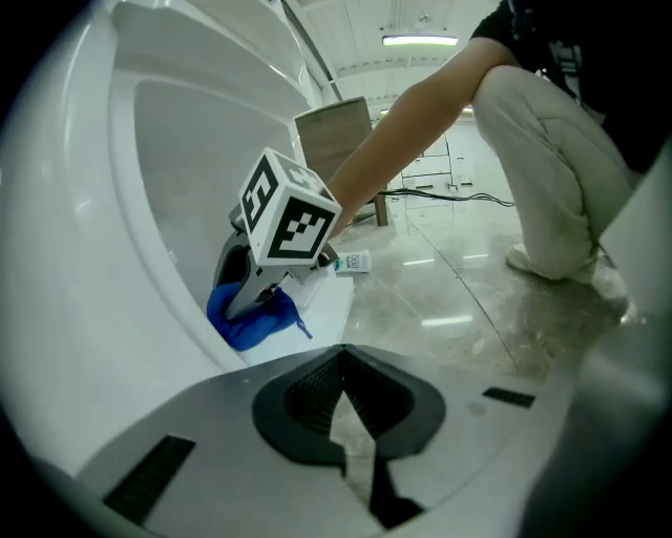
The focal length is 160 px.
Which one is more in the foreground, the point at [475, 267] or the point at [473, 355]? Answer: point at [473, 355]
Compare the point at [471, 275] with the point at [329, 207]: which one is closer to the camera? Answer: point at [329, 207]
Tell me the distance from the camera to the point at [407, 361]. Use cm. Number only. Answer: 7.4
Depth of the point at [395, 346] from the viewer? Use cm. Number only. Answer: 22.7
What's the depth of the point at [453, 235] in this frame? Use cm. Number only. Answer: 56.7
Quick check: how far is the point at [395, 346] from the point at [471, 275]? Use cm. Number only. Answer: 28.1
